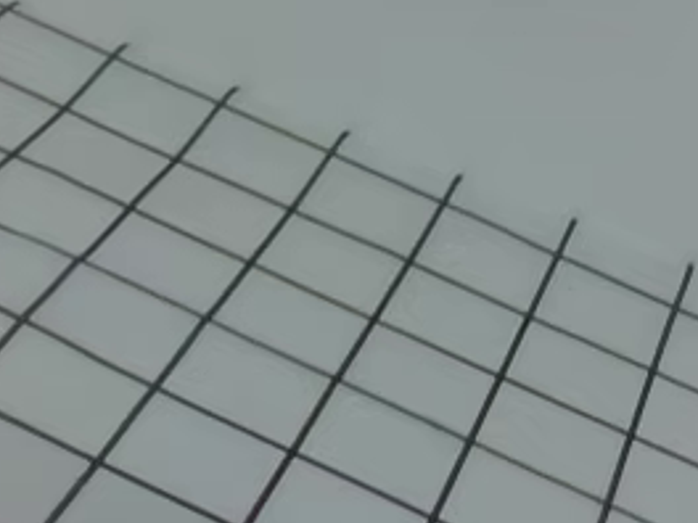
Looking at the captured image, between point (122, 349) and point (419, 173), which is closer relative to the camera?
point (122, 349)

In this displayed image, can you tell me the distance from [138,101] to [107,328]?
0.416 feet

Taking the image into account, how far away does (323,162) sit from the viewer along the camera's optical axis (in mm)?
599

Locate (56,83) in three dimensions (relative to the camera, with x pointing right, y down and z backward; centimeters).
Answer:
(-10.7, -6.5, -58.8)

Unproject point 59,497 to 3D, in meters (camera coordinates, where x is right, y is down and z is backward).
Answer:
(-0.079, 0.065, -0.435)

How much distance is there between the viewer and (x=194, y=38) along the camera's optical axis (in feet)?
2.022

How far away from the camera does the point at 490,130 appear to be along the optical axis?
0.605 m

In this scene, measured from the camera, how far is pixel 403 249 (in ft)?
1.881

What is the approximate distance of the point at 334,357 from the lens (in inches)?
20.37

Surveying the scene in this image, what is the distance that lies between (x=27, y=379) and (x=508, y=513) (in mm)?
150

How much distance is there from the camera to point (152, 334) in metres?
0.501

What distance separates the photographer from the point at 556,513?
0.493 m

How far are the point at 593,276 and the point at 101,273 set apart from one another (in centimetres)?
18.7

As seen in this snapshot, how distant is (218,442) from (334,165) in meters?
0.159

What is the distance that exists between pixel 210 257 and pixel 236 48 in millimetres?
110

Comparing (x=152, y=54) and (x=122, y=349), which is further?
(x=152, y=54)

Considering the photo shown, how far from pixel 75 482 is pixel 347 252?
0.513 feet

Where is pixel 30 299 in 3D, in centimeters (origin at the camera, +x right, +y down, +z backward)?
(-9.9, 1.2, -49.6)

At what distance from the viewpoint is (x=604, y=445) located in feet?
1.723

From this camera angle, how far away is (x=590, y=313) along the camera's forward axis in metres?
0.578
